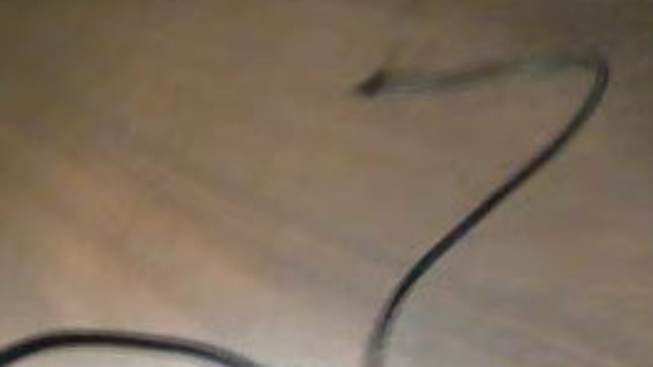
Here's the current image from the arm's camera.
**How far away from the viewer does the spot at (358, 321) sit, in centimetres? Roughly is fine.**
41 centimetres

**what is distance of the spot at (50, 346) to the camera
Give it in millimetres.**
588 millimetres

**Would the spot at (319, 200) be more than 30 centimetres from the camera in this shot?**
Yep

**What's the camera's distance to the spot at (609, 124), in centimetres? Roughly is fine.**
35 centimetres

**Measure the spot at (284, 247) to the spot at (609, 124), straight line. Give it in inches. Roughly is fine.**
7 inches

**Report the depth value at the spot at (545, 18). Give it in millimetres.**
384 millimetres

